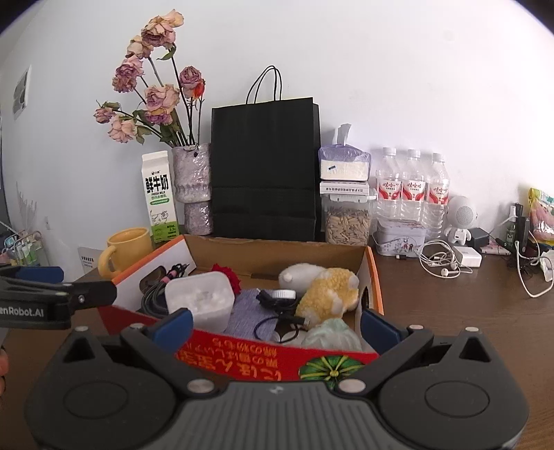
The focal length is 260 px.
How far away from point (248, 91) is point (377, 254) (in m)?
0.52

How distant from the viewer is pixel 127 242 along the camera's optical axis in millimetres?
424

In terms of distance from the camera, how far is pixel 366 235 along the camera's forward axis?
20.76 inches

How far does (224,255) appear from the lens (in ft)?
1.46

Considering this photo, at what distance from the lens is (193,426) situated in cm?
4.0

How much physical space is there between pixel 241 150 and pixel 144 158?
25.8 cm

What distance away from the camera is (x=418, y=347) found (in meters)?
0.07

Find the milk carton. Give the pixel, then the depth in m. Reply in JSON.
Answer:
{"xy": [158, 197], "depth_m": 0.587}

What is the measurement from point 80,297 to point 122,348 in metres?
0.10

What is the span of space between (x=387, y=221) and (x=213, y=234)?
1.435 feet

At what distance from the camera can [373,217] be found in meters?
0.54

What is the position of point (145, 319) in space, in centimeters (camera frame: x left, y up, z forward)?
(13.2, -7.0, 22.8)

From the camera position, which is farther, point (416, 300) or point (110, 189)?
point (110, 189)

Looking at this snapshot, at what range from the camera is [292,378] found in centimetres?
21.2

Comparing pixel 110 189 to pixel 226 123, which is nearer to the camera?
pixel 226 123

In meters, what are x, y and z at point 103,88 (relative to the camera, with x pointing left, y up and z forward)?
(0.687, 0.635, 0.690)

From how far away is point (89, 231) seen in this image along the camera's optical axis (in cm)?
98.5

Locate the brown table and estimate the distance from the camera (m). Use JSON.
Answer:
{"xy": [467, 311], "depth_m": 0.309}

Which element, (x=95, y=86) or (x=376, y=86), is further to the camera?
(x=95, y=86)
